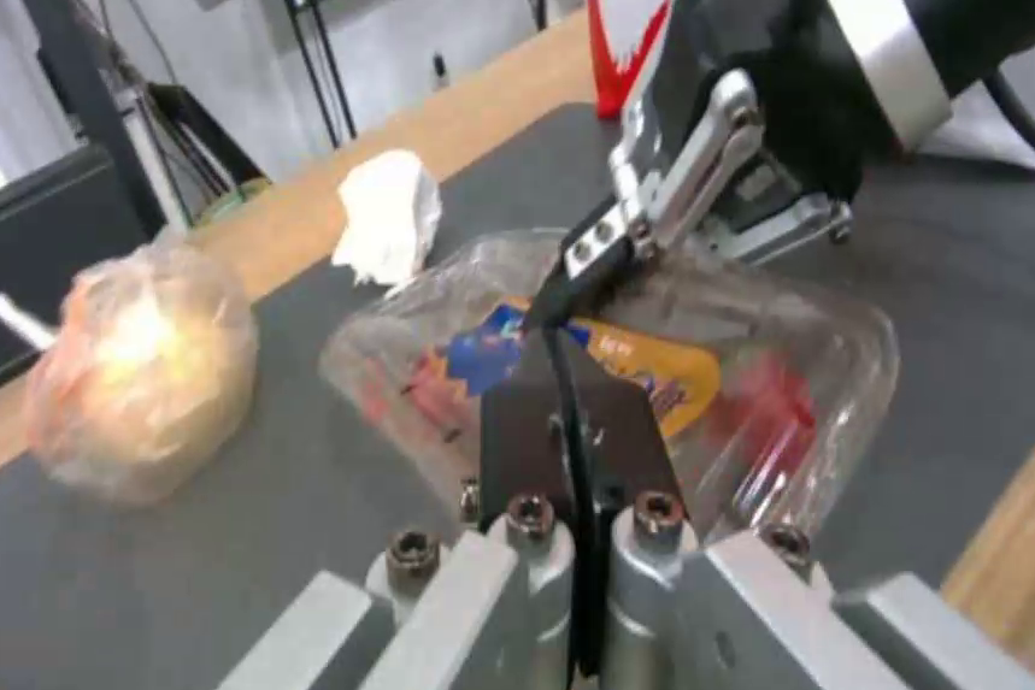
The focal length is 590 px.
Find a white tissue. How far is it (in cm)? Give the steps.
Position in the image: (390, 195)
Edge pixels: (348, 213), (437, 223)
Apparent span = sqrt((437 - 348)^2 + (223 - 213)^2) = 90 px
Real span: about 5.6 cm
Distance from the camera = focal length * real span / apparent span = 590 * 5.6 / 90 = 36.7 cm
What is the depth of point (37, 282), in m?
0.47
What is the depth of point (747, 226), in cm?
20.5
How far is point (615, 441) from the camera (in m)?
0.12
